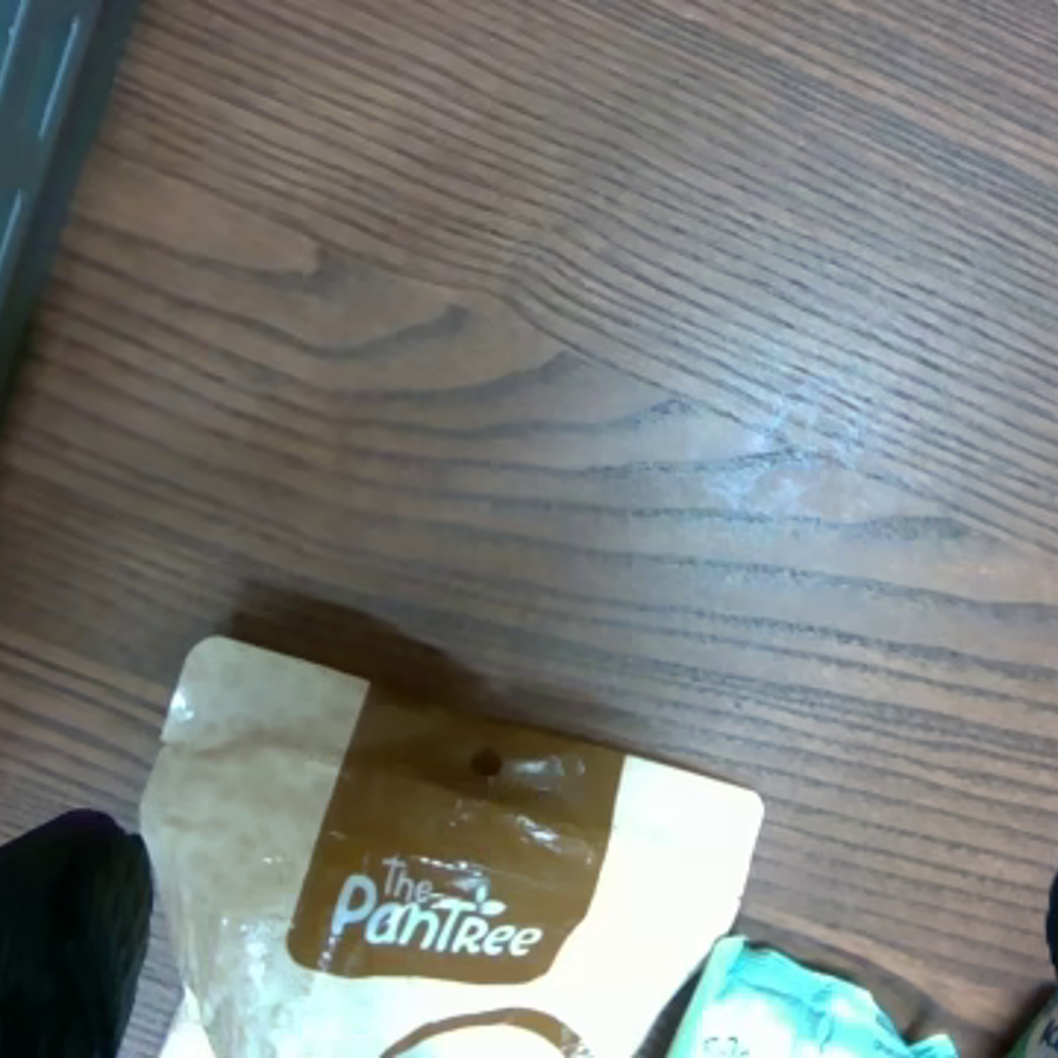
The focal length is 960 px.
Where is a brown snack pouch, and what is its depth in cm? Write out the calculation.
Position in the image: (451, 880)
Edge pixels: (142, 825), (684, 980)
Span in the image = √((684 − 142)² + (980 − 825)²) = 564 px
Real span ≈ 14.3 cm
Distance = focal length × real span ÷ span in the image = 960 × 14.3 ÷ 564 = 24.3 cm
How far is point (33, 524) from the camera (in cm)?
24.5
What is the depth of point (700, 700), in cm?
26.1
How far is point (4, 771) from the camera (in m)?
0.25
